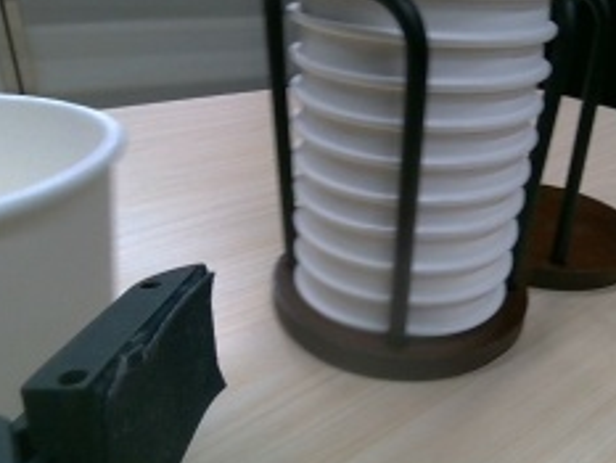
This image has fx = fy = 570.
Input: Which of the holder near x=405, y=355 and the spot at pixel x=453, y=72 is at the greater distance from the camera? Format: JSON
Output: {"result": "holder near x=405, y=355"}
Input: Which has more distance from the camera: the spot at pixel x=93, y=234 or the spot at pixel x=485, y=334? Format: JSON
Output: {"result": "spot at pixel x=485, y=334"}
